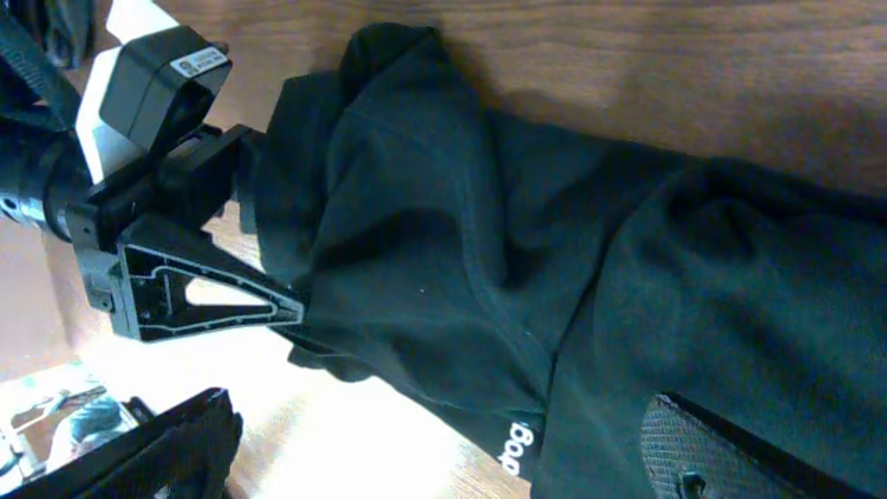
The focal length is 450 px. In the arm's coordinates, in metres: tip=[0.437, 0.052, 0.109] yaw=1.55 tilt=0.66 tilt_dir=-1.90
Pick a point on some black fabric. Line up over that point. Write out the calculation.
Black fabric: pixel (556, 272)
Spot straight below the gripper: (581, 300)
Offset right in the picture ≈ -0.011 m
Offset up in the picture ≈ 0.008 m
Picture right, in the arm's axes = (cos(yaw), sin(yaw)) = (cos(1.55), sin(1.55)) = (0.021, 1.000)
Picture up, in the arm's axes = (-sin(yaw), cos(yaw)) = (-1.000, 0.021)
Move = offset right * picture right + offset up * picture up = -0.011 * (0.021, 1.000) + 0.008 * (-1.000, 0.021) = (-0.008, -0.011) m
New position = tip + move = (0.437, 0.052) + (-0.008, -0.011) = (0.429, 0.041) m
Distance to move = sqrt((-0.008)^2 + (-0.011)^2) = 0.014 m
Lined up already (within 0.02 m)? 0.014 < 0.02, so yes
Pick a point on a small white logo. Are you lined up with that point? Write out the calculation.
Small white logo: pixel (519, 442)
Spot straight below the gripper: (581, 300)
Offset right in the picture ≈ -0.025 m
Offset up in the picture ≈ -0.075 m
Picture right, in the arm's axes = (cos(yaw), sin(yaw)) = (cos(1.55), sin(1.55)) = (0.021, 1.000)
Picture up, in the arm's axes = (-sin(yaw), cos(yaw)) = (-1.000, 0.021)
Move = offset right * picture right + offset up * picture up = -0.025 * (0.021, 1.000) + (-0.075) * (-1.000, 0.021) = (0.074, -0.027) m
New position = tip + move = (0.437, 0.052) + (0.074, -0.027) = (0.511, 0.025) m
Distance to move = sqrt(0.074^2 + (-0.027)^2) = 0.079 m
Lined up (within 0.02 m)? 0.079 >= 0.02, so no
